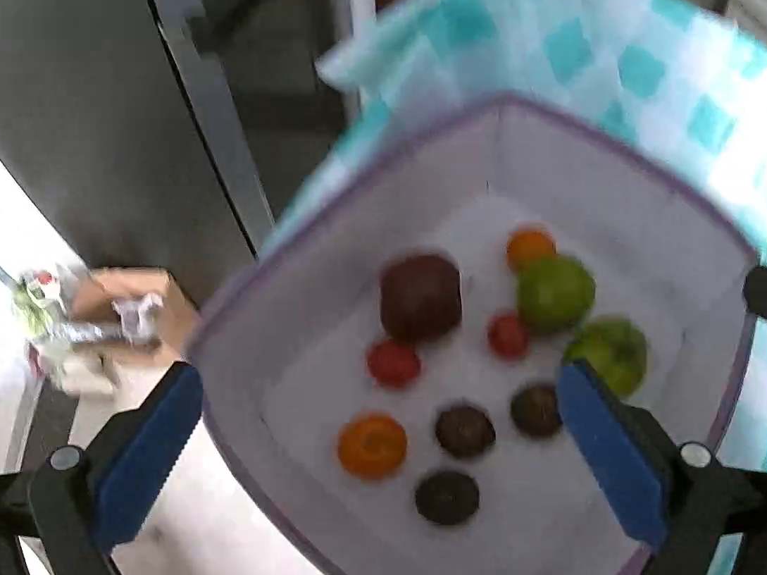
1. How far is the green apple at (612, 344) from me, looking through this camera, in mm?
259 millimetres
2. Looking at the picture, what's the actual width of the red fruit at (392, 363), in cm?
3.4 centimetres
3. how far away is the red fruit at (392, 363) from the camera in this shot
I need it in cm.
29.4 centimetres
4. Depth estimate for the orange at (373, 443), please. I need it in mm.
253 millimetres
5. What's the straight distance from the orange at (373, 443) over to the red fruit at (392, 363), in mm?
60 millimetres
